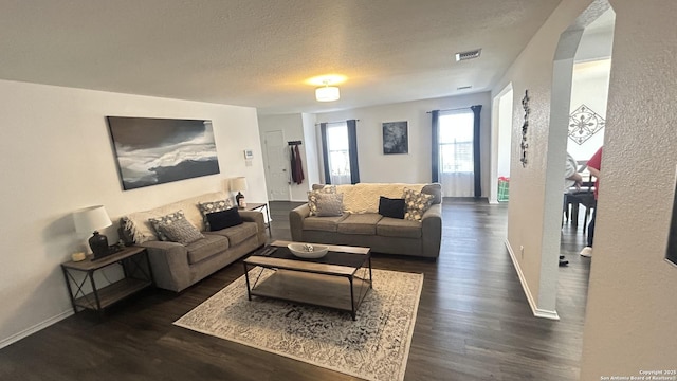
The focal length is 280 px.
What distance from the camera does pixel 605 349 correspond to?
1.24m

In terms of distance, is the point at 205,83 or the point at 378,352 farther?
the point at 205,83

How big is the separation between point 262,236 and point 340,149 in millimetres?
4195

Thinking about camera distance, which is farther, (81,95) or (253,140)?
(253,140)

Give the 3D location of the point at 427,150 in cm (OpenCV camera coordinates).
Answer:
(224, -99, 695)

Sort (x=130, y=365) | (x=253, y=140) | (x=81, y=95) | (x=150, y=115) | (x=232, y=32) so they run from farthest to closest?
(x=253, y=140), (x=150, y=115), (x=81, y=95), (x=130, y=365), (x=232, y=32)

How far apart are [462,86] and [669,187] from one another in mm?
4585

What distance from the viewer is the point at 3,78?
247 cm

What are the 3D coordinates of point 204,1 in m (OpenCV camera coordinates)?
(-0.68, -0.96, 1.42)

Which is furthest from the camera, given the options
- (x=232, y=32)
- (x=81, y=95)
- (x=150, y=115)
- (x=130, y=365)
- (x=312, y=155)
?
(x=312, y=155)

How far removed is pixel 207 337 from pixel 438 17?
10.1 feet

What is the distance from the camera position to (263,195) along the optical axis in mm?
5867

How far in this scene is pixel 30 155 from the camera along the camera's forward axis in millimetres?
2674

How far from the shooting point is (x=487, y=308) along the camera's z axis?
8.33 ft

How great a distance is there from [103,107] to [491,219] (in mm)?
5983

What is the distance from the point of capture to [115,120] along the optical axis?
3.33 m

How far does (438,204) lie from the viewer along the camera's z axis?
4.01 meters

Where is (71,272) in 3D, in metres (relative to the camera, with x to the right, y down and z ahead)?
(-2.84, 0.87, 2.95)

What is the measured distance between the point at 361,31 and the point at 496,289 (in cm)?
273

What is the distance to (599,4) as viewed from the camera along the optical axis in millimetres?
1431

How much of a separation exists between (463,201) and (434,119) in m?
2.06

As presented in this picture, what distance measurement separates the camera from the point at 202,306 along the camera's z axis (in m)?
2.90

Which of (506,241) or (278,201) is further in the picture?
(278,201)
